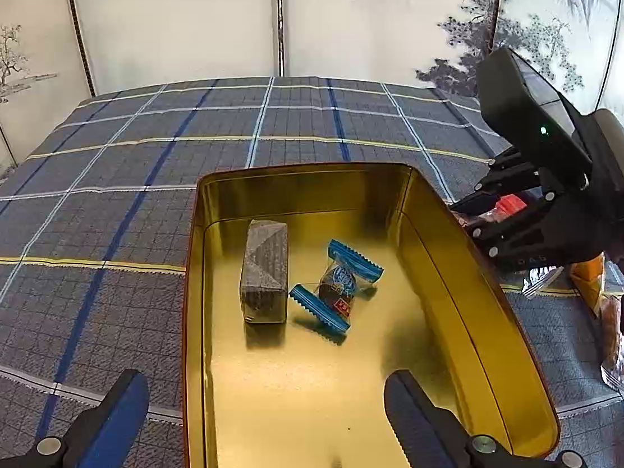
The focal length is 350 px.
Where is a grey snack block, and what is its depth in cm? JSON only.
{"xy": [264, 267], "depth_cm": 20.1}
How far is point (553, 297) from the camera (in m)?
0.221
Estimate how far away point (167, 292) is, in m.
0.239
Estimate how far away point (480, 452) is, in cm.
6.4
